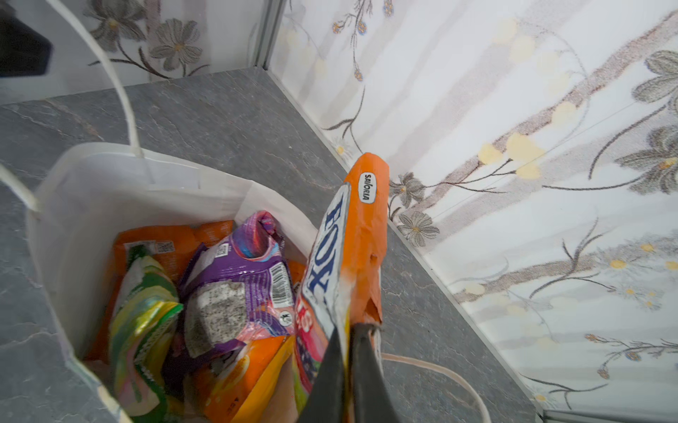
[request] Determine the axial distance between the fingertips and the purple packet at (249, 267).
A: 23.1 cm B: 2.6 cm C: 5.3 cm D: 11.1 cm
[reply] D
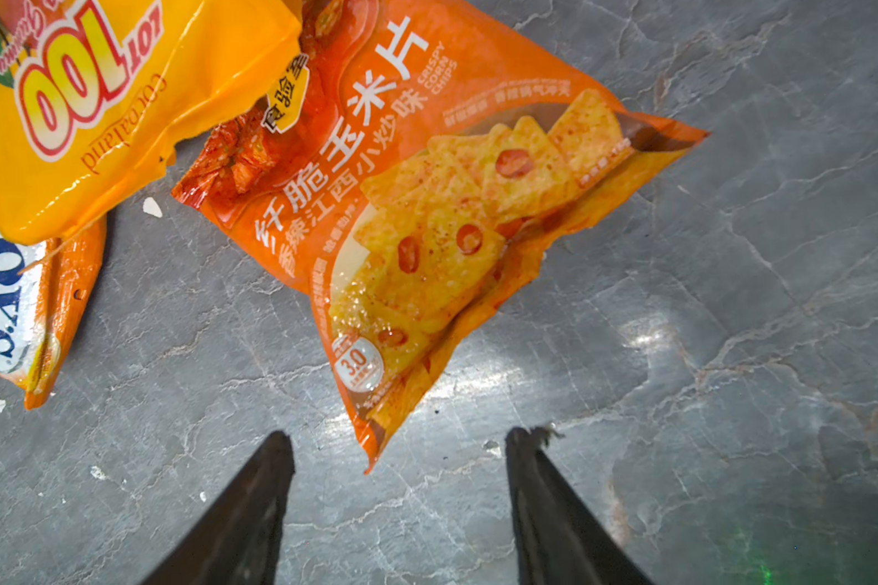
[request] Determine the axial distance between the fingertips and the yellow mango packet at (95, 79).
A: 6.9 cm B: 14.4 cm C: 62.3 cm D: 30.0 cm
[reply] A
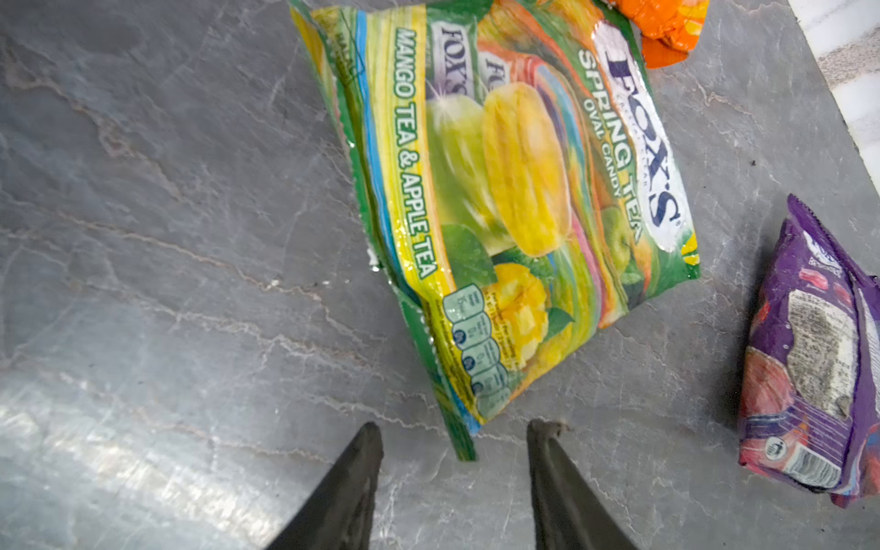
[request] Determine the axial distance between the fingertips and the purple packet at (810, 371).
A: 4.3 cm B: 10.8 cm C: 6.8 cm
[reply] C
